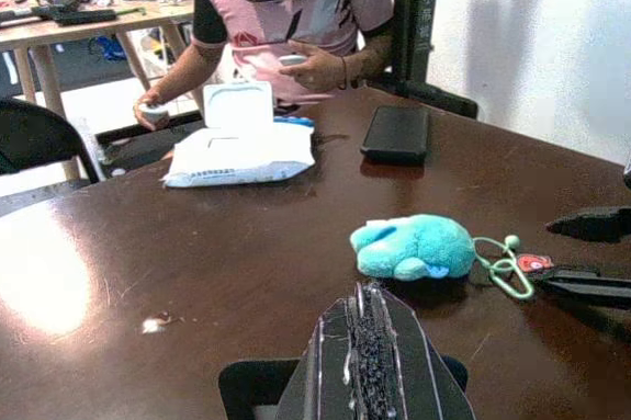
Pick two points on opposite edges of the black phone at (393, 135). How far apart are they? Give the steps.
Actual size ≈ 7.1 cm
Opposite edges: (367, 135), (426, 135)
Size in the image = 426 - 367 = 59 px
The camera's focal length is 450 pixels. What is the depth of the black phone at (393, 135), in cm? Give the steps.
Depth = focal length × actual size / size in the image = 450 × 7.1 / 59 = 54.2 cm
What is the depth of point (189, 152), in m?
0.508
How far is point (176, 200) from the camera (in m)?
0.479
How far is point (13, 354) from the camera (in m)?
0.316
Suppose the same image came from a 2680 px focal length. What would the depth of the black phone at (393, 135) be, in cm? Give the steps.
Depth = focal length × actual size / size in the image = 2680 × 7.1 / 59 = 322.5 cm
